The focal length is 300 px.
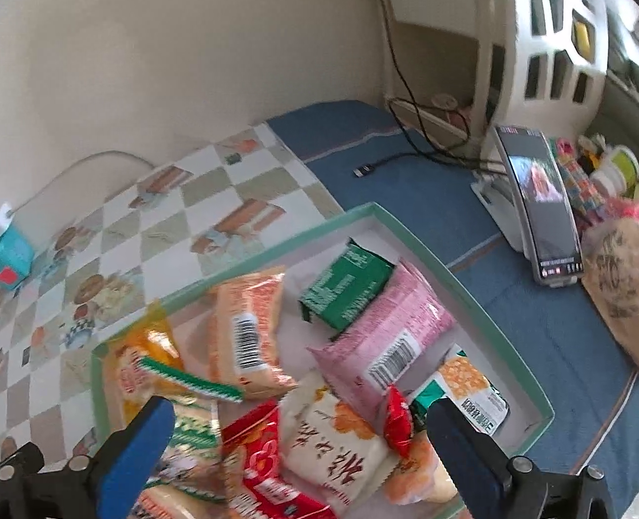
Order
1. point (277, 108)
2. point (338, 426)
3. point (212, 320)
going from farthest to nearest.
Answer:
point (277, 108) > point (212, 320) > point (338, 426)

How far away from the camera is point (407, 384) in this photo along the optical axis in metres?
0.192

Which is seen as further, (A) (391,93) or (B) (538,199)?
(A) (391,93)

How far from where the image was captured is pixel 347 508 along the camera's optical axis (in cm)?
13.2

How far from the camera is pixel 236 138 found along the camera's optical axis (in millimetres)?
433

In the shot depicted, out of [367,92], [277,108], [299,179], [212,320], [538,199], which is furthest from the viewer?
[367,92]

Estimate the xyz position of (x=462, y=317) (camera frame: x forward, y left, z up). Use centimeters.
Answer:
(21.5, -11.2, -4.1)

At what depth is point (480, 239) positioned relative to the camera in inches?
10.82

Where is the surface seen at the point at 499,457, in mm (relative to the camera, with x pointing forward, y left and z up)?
(59, -51, -51)

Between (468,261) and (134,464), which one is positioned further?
(468,261)

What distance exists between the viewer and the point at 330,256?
0.272 m

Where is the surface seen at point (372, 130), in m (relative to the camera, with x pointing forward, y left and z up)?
(0.423, -0.080, 0.196)

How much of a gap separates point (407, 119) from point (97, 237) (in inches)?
19.74

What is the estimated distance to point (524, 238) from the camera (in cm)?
23.9

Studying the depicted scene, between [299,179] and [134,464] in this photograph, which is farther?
[299,179]

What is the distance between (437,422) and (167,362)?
0.180m

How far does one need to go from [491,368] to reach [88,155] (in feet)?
1.889

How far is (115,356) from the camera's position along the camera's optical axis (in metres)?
0.175

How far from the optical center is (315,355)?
18.6 cm

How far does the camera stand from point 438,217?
0.298 meters

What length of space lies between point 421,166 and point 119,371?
38.1 cm

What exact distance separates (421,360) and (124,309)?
11.09 inches

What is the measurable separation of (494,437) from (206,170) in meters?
0.445
